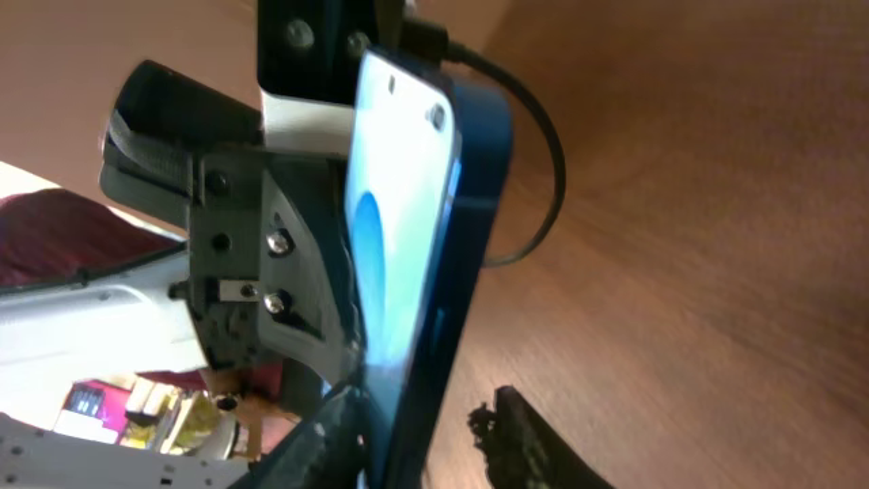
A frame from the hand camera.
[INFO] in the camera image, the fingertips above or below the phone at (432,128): below
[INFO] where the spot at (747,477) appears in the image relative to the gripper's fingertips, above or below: below
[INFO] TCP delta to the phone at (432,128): 0.000m to the right, 0.059m up, 0.005m back
